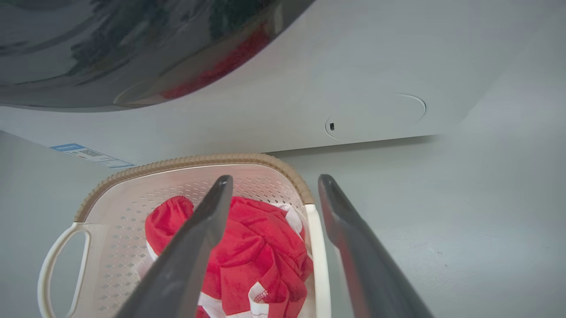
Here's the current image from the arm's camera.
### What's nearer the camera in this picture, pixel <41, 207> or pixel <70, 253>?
Comparing pixel <41, 207> and pixel <70, 253>, the smaller distance from the camera belongs to pixel <70, 253>.

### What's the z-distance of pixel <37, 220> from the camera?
The camera sees pixel <37, 220> at a depth of 19.0 inches.

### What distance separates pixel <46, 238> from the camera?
From where the picture was taken, pixel <46, 238> is about 17.8 inches away.

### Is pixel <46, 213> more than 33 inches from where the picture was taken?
no

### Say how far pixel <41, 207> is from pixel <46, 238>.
The 3D distance between pixel <41, 207> and pixel <46, 238> comes to 3.8 inches.

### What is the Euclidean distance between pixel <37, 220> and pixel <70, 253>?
Pixel <70, 253> lies at a distance from pixel <37, 220> of about 7.0 inches.

